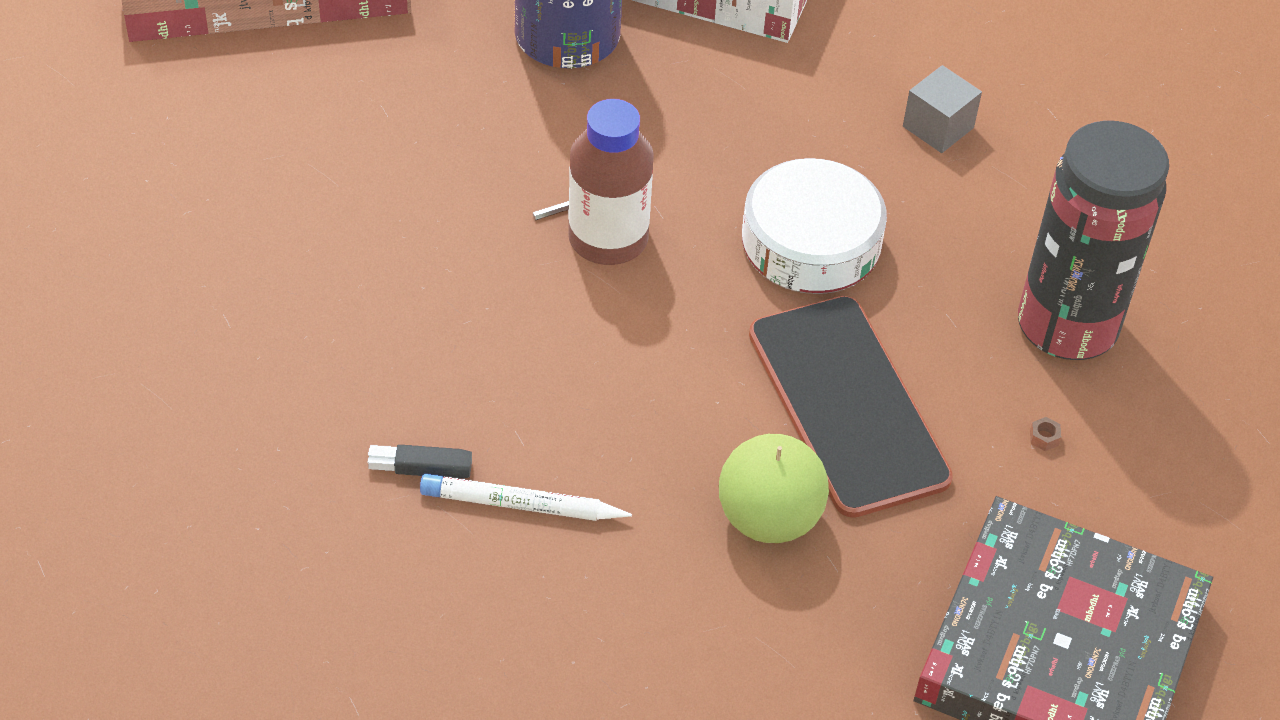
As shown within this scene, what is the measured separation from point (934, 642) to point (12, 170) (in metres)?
0.636

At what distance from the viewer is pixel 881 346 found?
4.364 feet

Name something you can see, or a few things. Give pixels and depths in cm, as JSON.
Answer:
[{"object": "nut", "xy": [1049, 428], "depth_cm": 130.4}, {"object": "marker", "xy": [518, 498], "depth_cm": 125.1}]

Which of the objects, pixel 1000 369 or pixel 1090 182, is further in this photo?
pixel 1000 369

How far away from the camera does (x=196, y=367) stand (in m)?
1.311

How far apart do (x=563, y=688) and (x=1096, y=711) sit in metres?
0.275

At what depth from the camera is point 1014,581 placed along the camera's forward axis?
1.211 meters

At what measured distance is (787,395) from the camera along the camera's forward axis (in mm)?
1305

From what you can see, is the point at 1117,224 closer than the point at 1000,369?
Yes

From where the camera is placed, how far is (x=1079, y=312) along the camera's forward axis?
1298mm

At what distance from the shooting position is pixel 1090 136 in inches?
49.11

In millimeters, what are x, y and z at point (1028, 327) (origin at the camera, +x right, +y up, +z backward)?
(228, 19, -1335)

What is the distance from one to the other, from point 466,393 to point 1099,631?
379mm

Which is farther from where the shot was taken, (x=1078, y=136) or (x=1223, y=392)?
(x=1223, y=392)

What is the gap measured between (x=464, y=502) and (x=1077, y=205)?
37.4 cm

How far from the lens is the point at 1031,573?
1.215 metres

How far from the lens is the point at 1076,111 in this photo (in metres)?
1.466

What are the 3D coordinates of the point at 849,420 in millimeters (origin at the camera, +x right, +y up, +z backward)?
(119, -34, -1296)
